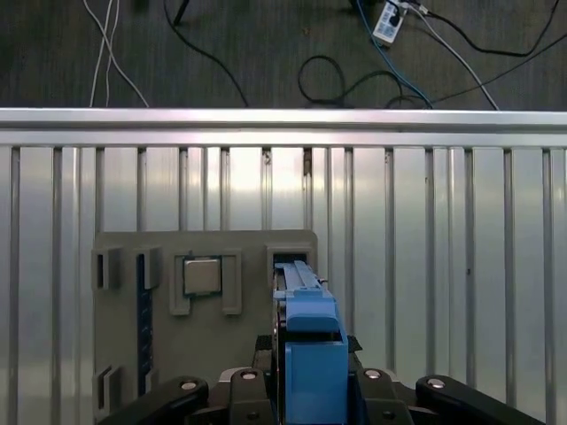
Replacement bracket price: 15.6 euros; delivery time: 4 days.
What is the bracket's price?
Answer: 15.6 euros
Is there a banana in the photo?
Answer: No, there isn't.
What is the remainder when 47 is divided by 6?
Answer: It is 5.
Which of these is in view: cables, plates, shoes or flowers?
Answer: Cables
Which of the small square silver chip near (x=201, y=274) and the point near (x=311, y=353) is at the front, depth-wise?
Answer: the point near (x=311, y=353)
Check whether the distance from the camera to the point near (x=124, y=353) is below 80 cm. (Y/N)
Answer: Y
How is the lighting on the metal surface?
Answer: It is uneven, with a bright reflection near the upper middle of the metal.
